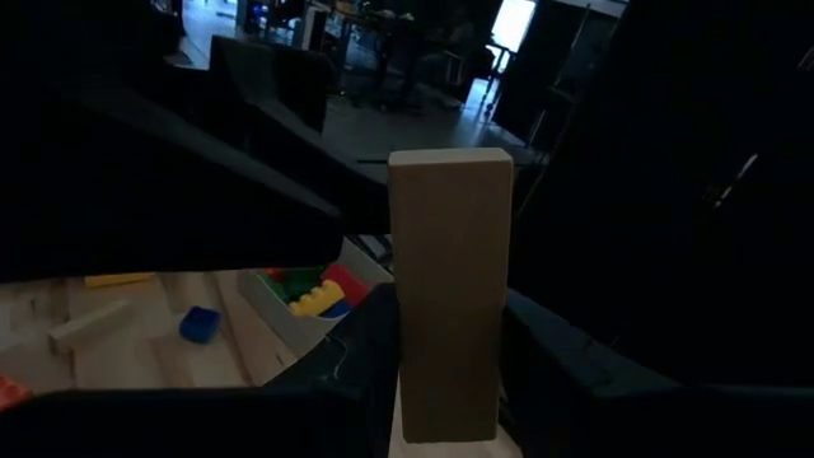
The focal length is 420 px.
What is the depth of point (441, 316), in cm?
9.5
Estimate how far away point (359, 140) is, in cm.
366.0
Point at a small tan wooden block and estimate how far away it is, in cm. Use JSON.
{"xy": [94, 323], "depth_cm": 42.9}
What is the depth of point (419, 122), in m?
4.73
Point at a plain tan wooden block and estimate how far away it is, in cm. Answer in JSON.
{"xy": [450, 183], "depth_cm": 8.4}
